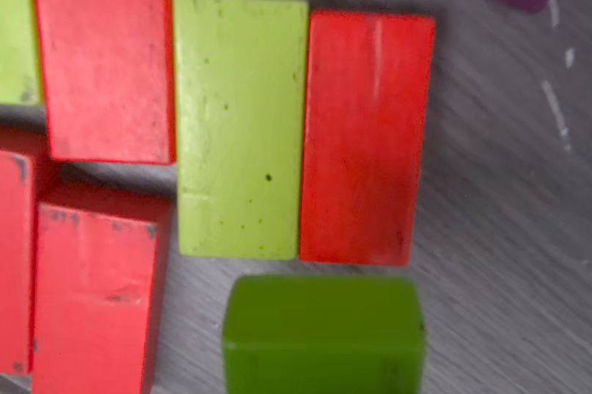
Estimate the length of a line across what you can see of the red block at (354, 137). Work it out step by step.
Actual span ≈ 2.8 cm
Endpoints: (304, 135), (422, 142)
Span in the image = sqrt((422 - 304)^2 + (142 - 135)^2) = 118 px
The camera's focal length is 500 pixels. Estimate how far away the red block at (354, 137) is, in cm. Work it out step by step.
Depth = focal length * actual span / span in the image = 500 * 2.8 / 118 = 11.9 cm
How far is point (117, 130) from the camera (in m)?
0.115
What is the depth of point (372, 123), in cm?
11.6
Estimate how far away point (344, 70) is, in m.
0.113
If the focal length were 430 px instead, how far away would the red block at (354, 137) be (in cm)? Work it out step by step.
Depth = focal length * actual span / span in the image = 430 * 2.8 / 118 = 10.2 cm
